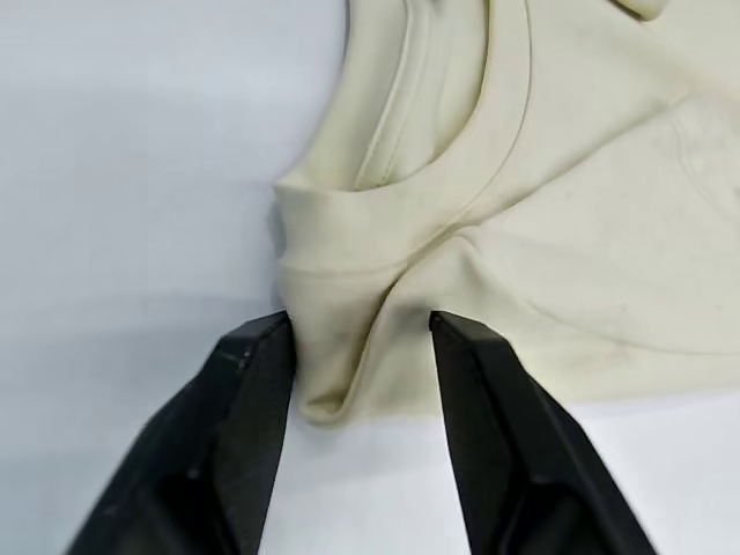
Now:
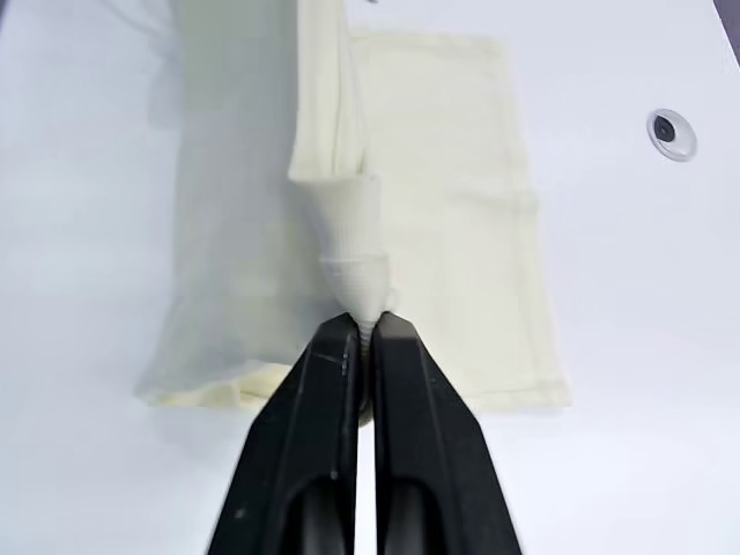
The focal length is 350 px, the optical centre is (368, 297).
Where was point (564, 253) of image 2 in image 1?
out of view
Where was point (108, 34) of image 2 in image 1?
out of view
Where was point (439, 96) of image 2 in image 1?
out of view
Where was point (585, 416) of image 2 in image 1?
out of view
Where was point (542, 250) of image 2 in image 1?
out of view
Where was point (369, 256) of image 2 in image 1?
moved
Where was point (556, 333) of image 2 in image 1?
out of view
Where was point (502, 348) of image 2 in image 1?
out of view
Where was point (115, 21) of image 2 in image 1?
out of view
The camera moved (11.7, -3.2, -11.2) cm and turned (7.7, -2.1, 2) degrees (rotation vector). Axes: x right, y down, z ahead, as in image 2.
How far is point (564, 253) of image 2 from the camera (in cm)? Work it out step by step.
In image 1: out of view, so can't triangulate
Estimated depth ~ 28.4 cm
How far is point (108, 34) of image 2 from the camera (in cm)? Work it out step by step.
In image 1: out of view, so can't triangulate
Estimated depth ~ 24.7 cm
